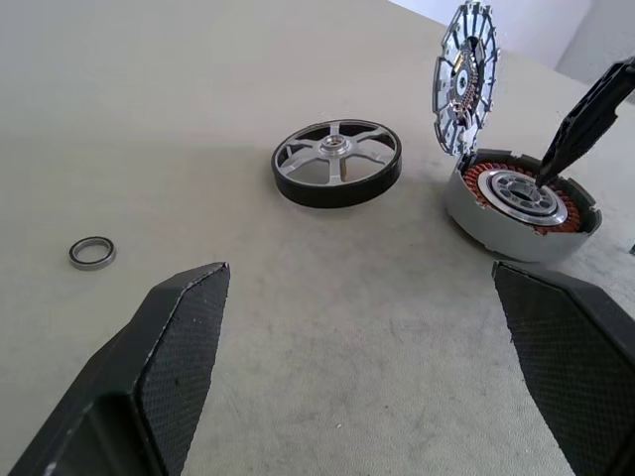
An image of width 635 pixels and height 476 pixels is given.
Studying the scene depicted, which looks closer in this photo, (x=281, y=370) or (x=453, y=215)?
(x=281, y=370)

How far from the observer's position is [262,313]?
150 millimetres

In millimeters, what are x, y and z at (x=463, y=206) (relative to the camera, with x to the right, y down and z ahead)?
(74, -18, 194)

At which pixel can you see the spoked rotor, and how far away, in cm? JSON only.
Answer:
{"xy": [337, 162], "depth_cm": 19.3}

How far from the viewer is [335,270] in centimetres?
17.2

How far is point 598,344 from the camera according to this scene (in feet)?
0.207

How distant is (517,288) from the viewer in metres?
0.089

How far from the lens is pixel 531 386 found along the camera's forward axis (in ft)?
0.274

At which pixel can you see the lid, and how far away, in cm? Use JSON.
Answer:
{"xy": [464, 78], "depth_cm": 19.0}

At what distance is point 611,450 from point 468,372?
89mm

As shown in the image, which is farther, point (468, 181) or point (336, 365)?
point (468, 181)

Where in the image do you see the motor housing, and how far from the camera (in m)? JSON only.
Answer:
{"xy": [521, 202], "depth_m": 0.194}

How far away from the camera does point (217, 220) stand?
0.606 feet

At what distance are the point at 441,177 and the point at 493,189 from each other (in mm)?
43

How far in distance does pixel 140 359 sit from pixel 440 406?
11.2cm

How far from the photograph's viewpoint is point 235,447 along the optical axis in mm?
116

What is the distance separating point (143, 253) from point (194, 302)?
9.9 cm

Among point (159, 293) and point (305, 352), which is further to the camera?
point (305, 352)

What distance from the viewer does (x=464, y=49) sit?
0.179m

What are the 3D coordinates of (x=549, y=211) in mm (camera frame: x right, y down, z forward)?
(117, -15, 193)

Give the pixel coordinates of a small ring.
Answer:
[90,252]
